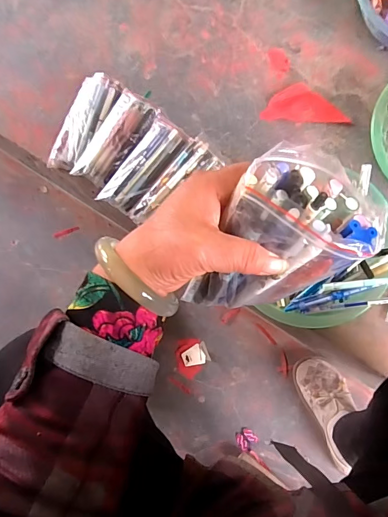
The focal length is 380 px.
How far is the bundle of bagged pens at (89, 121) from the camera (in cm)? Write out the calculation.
Endpoints: (108, 75), (52, 169)
Real size ≈ 18.4 cm
Apparent size = sqrt((108 - 52)^2 + (169 - 75)^2) = 109 px
Depth = focal length * real size / apparent size = 380 * 18.4 / 109 = 64.1 cm
